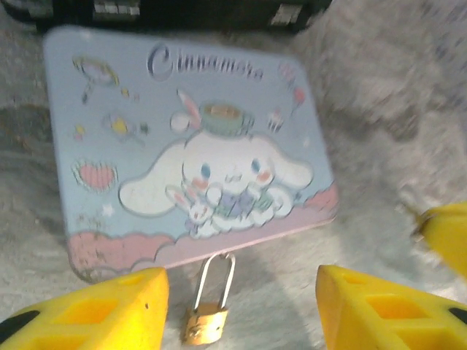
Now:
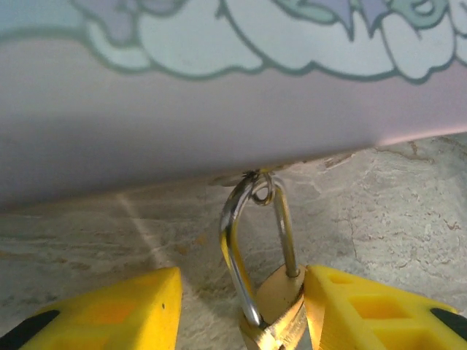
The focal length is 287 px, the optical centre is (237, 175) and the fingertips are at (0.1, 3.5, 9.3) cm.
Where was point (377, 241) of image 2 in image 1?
[288, 274]
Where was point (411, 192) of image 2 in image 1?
[309, 245]
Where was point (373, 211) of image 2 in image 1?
[286, 258]
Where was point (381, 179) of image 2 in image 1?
[289, 239]
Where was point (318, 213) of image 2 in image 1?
[254, 260]
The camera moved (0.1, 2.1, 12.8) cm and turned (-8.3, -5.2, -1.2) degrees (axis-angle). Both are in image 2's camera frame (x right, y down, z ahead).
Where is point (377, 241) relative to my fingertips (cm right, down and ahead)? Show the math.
Same point in image 1: (288, 274)
Lens distortion: small
Corrected for the turn = (288, 274) rotated by (8.3, 5.2, 1.2) degrees = (311, 232)
Shift in x = 311 - 377 = -66 px
Pixels from centre = 311 - 237 = 74 px
Depth = (focal length * move right - pixels from centre * move ahead) / shift = (287 * 0.1 - 74 * 12.8) / (-66) = (28.7 - 947.2) / (-66) = -918.5 / (-66) = 13.9 cm
Right of the camera = (x - centre x) * depth / focal length = (377 - 237) * 13.9 / 287 = 6.8 cm
Down from the camera = (y - centre y) * depth / focal length = (241 - 175) * 13.9 / 287 = 3.2 cm
From the fingertips = (right, down, depth) - fingertips = (6.8, 3.2, 13.9) - (0.1, 3.5, 9.3) = (6.7, -0.3, 4.6) cm
Between the fingers? no
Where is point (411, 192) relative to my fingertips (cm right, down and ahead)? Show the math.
Same point in image 1: (309, 245)
Lens distortion: small
Corrected for the turn = (309, 245) rotated by (8.3, 5.2, 1.2) degrees = (334, 205)
Shift in x = 334 - 411 = -77 px
Pixels from centre = 334 - 237 = 97 px
Depth = (focal length * move right - pixels from centre * move ahead) / shift = (287 * 0.1 - 97 * 12.8) / (-77) = (28.7 - 1241.6) / (-77) = -1212.9 / (-77) = 15.8 cm
Right of the camera = (x - centre x) * depth / focal length = (411 - 237) * 15.8 / 287 = 9.6 cm
Down from the camera = (y - centre y) * depth / focal length = (192 - 175) * 15.8 / 287 = 0.9 cm
From the fingertips = (right, down, depth) - fingertips = (9.6, 0.9, 15.8) - (0.1, 3.5, 9.3) = (9.5, -2.6, 6.5) cm
Between the fingers? no
